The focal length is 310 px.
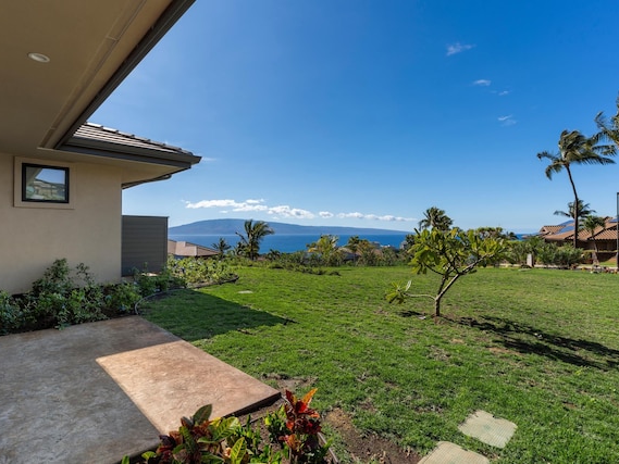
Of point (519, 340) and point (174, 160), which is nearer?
point (519, 340)

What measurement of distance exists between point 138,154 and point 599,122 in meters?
31.2

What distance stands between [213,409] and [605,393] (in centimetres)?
394

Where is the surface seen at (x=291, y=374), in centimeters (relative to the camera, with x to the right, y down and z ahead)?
(-21, 155, 335)

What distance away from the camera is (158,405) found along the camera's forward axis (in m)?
2.68

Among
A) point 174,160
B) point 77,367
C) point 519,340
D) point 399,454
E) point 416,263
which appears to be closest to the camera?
point 399,454

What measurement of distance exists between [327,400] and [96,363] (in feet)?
9.05

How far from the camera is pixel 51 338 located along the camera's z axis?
171 inches

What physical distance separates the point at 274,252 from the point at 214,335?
15261 millimetres

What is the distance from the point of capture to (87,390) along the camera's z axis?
2923mm

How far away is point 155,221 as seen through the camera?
9.14 metres

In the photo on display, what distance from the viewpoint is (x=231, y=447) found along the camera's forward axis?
176 cm

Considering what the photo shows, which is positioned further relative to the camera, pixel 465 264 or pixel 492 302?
pixel 492 302

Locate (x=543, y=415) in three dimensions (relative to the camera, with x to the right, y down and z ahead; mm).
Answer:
(2070, 1630, 2775)

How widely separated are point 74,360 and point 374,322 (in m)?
4.44

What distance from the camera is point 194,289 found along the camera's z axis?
792 centimetres

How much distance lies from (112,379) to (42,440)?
970 millimetres

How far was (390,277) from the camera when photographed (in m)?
11.8

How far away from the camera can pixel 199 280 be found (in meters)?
8.90

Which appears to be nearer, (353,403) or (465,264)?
(353,403)

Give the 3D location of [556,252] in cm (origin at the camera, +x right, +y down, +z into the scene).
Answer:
(1406, 118, 1787)

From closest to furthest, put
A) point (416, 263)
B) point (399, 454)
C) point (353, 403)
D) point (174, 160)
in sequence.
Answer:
point (399, 454)
point (353, 403)
point (416, 263)
point (174, 160)

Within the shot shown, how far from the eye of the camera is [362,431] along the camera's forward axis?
2.43m
